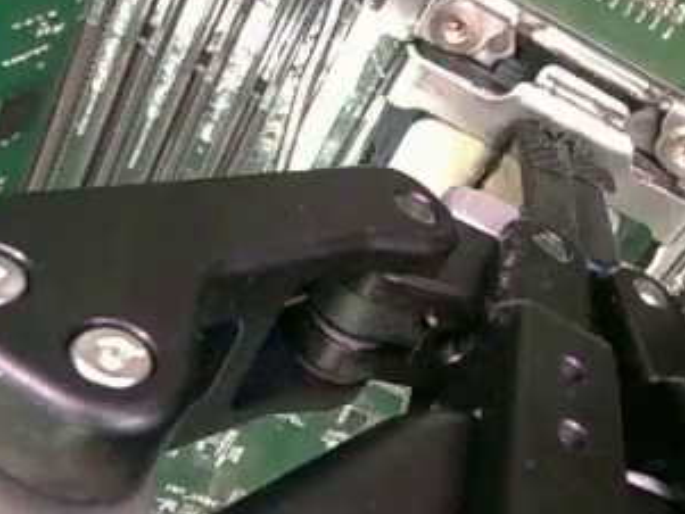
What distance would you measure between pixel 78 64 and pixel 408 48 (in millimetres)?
56

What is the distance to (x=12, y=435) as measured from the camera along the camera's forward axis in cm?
6.9

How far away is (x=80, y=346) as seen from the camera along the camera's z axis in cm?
7.2

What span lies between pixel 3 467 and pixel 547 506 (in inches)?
1.62

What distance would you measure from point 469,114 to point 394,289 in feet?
0.18

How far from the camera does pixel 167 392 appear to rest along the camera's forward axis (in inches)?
2.84

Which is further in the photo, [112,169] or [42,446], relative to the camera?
[112,169]

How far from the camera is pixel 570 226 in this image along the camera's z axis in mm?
128

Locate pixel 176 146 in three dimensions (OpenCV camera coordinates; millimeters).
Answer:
(-29, -20, 169)

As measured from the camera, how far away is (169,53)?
159 millimetres

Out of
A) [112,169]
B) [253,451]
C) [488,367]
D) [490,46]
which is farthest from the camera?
[253,451]

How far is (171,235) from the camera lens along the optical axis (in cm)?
8.8

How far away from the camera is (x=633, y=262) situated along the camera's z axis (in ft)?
0.56

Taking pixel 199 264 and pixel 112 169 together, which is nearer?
pixel 199 264

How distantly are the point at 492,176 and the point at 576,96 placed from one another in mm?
20

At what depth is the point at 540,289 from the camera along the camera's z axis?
0.11 meters

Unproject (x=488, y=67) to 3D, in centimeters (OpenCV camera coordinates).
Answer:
(2.5, -3.3, 15.2)

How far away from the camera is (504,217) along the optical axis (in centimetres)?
13.2

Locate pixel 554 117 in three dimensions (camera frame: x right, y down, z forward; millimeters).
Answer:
(36, -24, 151)

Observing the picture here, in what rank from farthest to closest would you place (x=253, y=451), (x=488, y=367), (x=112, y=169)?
(x=253, y=451), (x=112, y=169), (x=488, y=367)

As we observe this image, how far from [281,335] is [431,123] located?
5.8cm

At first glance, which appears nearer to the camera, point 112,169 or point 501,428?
point 501,428

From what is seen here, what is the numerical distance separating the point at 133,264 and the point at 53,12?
76 millimetres
